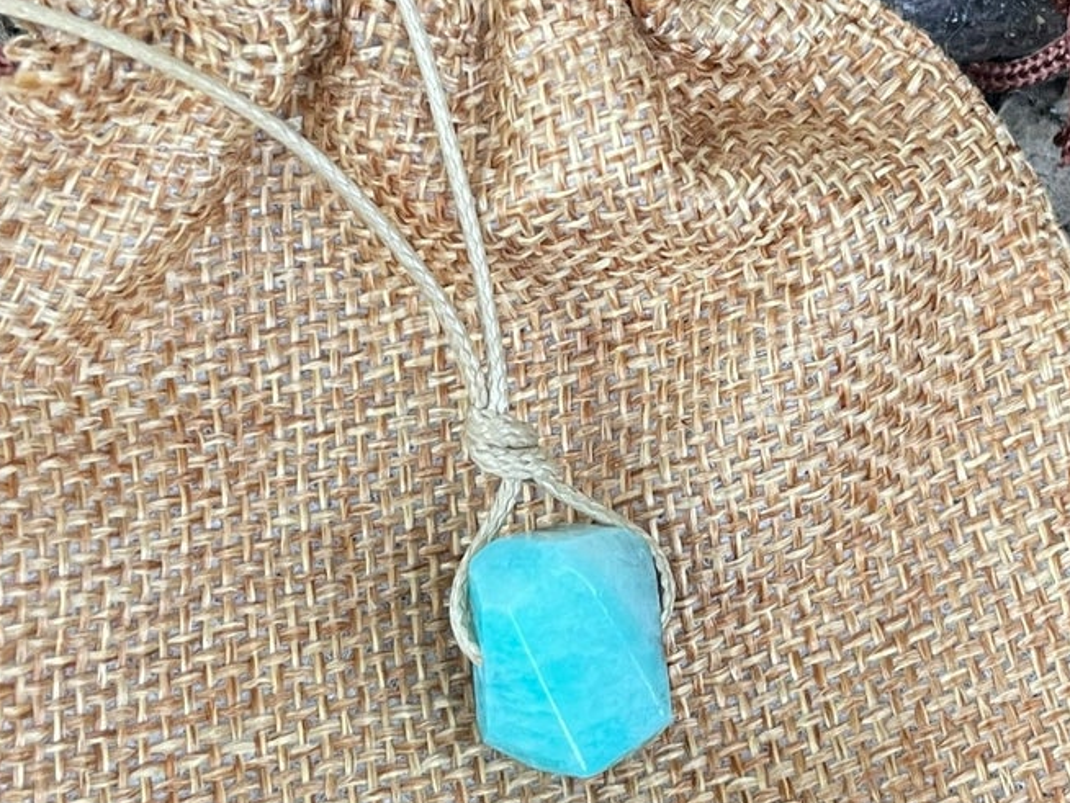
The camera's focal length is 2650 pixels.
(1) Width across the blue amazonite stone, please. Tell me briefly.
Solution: The estimated width of the blue amazonite stone is 0.018 m.
